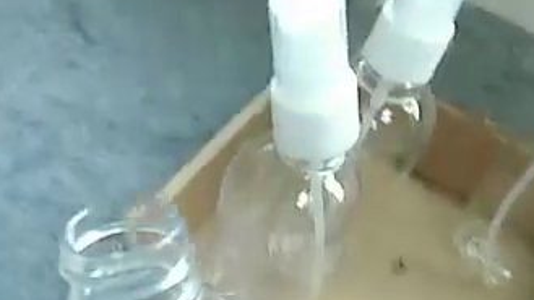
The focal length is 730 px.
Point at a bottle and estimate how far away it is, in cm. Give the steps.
Position in the image: (413, 31)
Edges: (372, 32), (444, 54)
Size in the image = √((444 - 372)² + (54 - 32)²) = 75 px
Real size ≈ 2.2 cm
Distance from the camera = focal length · real size / size in the image = 730 · 2.2 / 75 = 21.4 cm
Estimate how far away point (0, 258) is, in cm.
28.8
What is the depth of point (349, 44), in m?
0.281
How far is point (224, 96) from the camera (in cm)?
36.5
